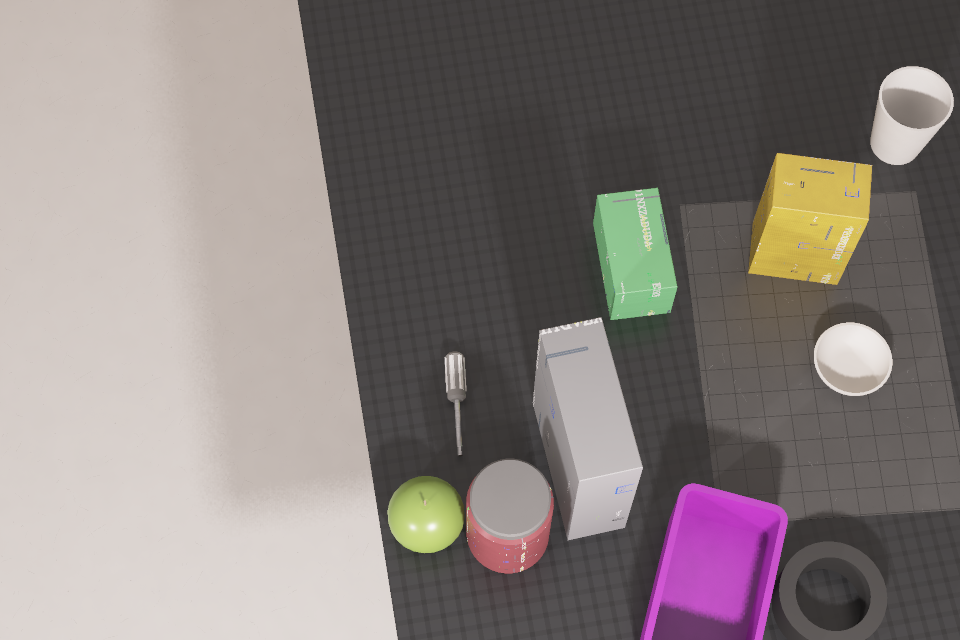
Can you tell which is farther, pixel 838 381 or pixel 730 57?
pixel 730 57

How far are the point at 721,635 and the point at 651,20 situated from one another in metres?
0.741

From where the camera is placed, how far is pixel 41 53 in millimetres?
3121

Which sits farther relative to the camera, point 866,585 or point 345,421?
point 345,421

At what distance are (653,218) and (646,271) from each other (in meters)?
0.064

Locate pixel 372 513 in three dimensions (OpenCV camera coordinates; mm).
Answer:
(-175, 316, 2791)

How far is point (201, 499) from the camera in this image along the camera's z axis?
2.799 meters

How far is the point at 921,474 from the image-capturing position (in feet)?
5.998

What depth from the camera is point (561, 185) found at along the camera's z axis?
6.429ft

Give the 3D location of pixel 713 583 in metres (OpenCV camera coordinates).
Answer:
(0.243, 0.274, 1.779)

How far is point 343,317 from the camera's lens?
292.3 centimetres

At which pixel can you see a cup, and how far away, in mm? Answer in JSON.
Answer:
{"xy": [911, 108], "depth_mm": 1961}

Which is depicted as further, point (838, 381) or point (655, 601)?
point (838, 381)

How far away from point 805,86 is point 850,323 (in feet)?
1.032

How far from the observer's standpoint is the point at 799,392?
6.113ft

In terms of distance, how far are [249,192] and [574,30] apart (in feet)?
3.645

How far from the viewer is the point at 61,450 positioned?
2830 millimetres

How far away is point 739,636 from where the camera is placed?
1758 millimetres
